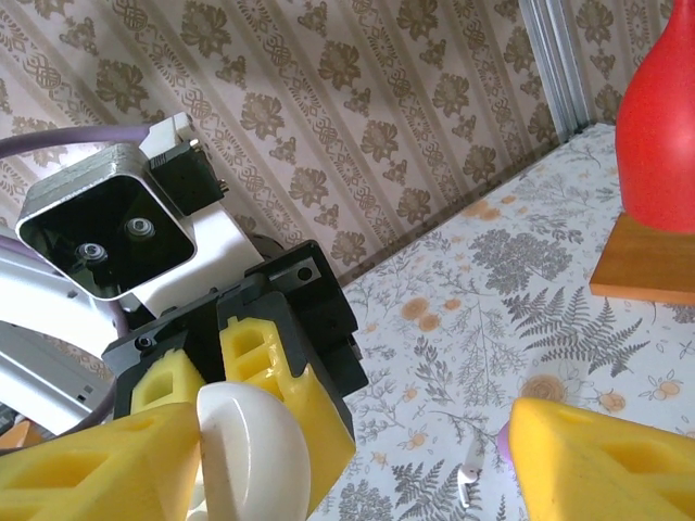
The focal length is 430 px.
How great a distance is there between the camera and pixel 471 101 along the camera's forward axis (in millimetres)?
722

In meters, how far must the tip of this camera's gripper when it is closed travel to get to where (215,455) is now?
0.032

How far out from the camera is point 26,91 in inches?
22.26

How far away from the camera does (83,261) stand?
0.141m

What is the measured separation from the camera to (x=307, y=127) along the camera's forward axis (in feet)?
2.214

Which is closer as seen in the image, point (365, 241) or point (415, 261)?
point (415, 261)

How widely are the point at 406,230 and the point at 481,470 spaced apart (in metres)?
0.483

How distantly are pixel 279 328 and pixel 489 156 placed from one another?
72.2cm

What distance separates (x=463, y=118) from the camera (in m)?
0.731

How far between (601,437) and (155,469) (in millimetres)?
77

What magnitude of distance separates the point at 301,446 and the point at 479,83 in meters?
0.738

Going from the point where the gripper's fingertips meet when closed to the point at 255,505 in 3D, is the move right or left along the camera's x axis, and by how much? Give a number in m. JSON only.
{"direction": "left", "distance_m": 0.021}

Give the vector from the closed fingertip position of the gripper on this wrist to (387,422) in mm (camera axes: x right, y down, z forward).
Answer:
(39, 144, 373)

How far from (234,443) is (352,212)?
0.671 meters

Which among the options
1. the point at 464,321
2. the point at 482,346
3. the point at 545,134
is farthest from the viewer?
the point at 545,134

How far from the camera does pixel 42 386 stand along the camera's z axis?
372 millimetres

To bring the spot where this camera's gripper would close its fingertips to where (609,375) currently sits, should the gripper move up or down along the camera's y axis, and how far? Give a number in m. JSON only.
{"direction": "down", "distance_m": 0.069}

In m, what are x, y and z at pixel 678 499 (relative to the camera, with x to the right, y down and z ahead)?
(0.045, 0.033, 0.058)

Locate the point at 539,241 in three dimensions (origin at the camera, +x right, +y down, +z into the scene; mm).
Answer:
(250, -25, 559)

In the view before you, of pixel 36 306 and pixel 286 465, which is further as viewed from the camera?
pixel 36 306

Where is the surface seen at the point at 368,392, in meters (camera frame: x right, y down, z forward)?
(0.022, 0.160, 0.512)

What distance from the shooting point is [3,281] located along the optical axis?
26.9 cm

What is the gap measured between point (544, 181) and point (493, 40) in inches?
9.79

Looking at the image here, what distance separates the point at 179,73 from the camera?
1.969 ft

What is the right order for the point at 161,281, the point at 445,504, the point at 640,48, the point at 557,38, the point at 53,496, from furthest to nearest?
the point at 557,38 → the point at 640,48 → the point at 445,504 → the point at 161,281 → the point at 53,496

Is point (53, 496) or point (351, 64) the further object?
point (351, 64)

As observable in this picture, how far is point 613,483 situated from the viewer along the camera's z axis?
0.060m
